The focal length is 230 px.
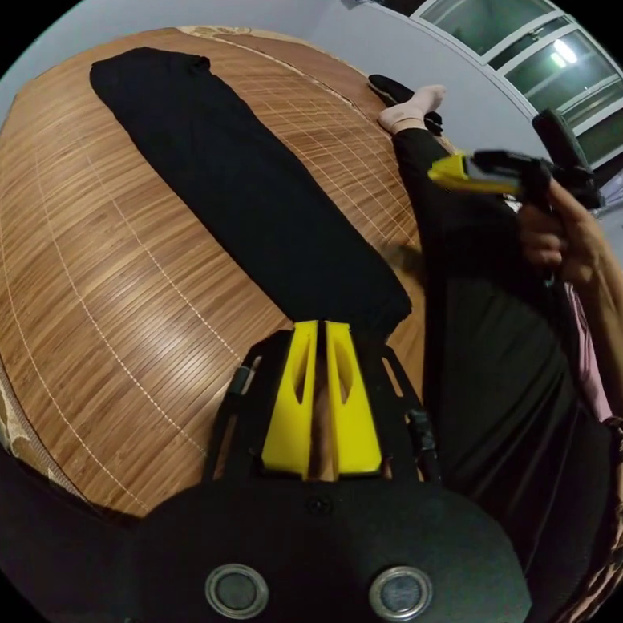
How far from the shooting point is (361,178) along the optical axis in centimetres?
40.7

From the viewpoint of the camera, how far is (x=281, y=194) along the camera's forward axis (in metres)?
0.30

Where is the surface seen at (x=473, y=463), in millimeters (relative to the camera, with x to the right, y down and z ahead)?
(204, 188, 198)

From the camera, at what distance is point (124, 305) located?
0.17 m

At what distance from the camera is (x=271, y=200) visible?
0.938 ft

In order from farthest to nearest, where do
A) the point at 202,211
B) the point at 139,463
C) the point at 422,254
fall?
the point at 422,254 > the point at 202,211 > the point at 139,463

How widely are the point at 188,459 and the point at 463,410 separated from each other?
328mm

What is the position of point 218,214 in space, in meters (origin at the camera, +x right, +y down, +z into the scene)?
(-0.111, -0.116, 0.246)

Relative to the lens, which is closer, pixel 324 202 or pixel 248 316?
pixel 248 316

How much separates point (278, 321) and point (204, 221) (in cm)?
14.5

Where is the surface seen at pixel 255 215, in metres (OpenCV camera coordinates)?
(-0.070, -0.121, 0.267)

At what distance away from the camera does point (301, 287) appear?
10.29 inches

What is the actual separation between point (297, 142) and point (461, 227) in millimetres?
345

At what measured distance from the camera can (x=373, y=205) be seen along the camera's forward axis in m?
0.39

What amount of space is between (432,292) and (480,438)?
250mm

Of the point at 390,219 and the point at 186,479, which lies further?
the point at 390,219

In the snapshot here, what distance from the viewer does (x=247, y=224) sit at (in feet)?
0.85

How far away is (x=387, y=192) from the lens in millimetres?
436

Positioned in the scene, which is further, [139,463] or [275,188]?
[275,188]

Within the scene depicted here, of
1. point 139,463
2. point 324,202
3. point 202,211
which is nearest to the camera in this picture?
point 139,463

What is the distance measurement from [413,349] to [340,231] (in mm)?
208

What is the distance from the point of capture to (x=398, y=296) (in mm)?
327

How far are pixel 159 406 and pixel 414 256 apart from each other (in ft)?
1.44
